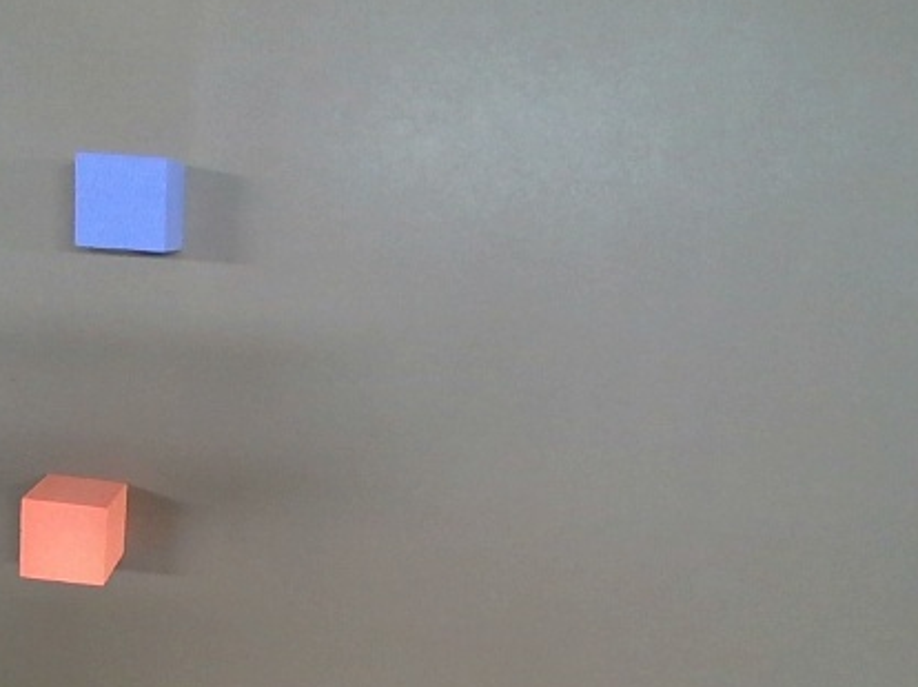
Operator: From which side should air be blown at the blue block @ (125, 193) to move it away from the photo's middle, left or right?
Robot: Right
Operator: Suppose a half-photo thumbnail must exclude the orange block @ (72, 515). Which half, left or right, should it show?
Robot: Right
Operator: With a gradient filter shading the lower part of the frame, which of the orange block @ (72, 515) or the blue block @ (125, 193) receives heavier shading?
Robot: The orange block
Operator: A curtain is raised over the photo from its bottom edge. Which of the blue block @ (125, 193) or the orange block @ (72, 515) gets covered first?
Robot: The orange block
